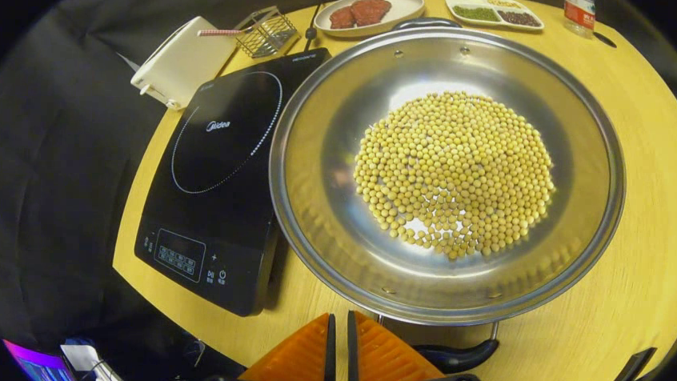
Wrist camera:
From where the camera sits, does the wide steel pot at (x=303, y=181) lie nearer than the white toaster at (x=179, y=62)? Yes.
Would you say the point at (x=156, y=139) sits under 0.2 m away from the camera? No.
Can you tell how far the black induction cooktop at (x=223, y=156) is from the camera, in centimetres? 25.8
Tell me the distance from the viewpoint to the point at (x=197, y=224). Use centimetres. 23.9
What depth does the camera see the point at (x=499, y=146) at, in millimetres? 181
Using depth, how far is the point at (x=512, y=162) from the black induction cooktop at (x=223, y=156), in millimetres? 279
